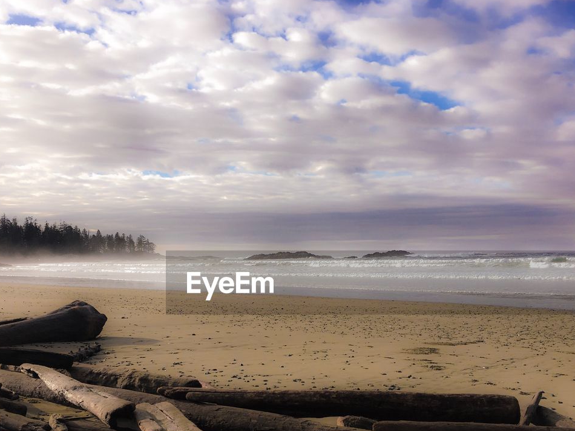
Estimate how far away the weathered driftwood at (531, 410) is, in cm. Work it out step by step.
Edge pixels: (540, 390), (523, 425)
Physical span ≈ 42.1 cm
Span in the image = √((540 - 523)² + (425 - 390)²) = 39 px
Focal length ≈ 470 px
Distance from the camera = focal length × physical span / span in the image = 470 × 42.1 / 39 = 507.4 cm
